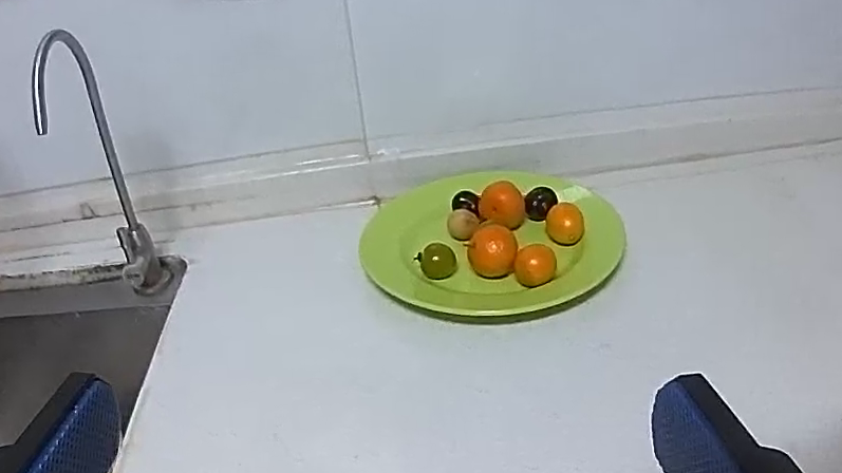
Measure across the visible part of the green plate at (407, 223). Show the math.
Real span ≈ 21.6 cm
Opposite edges: (359, 246), (624, 246)
Apparent span = 624 − 359 = 265 px
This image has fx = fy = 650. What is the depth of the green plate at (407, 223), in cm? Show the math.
Depth = focal length × real span / apparent span = 650 × 21.6 / 265 = 53.0 cm
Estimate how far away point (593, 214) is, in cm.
53.7
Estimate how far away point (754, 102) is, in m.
0.624
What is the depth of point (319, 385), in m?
0.416
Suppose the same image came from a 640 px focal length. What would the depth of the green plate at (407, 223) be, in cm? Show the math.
Depth = focal length × real span / apparent span = 640 × 21.6 / 265 = 52.2 cm
